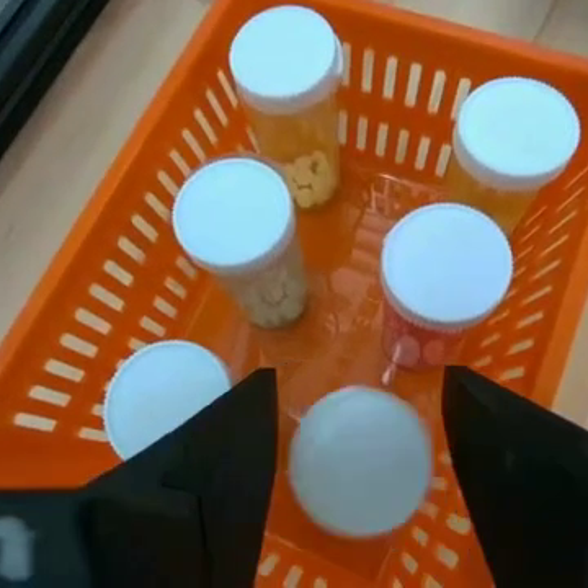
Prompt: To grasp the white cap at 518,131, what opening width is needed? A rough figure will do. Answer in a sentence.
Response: A gripper closing on the white cap at 518,131 needs an opening of about 1 inch.

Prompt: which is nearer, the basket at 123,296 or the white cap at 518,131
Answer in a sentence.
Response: Of the basket at 123,296 and the white cap at 518,131, the camera is closer to the white cap.

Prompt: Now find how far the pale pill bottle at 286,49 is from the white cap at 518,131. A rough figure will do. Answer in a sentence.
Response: The straight-line distance between the white cap at 518,131 and the pale pill bottle at 286,49 is 2 inches.

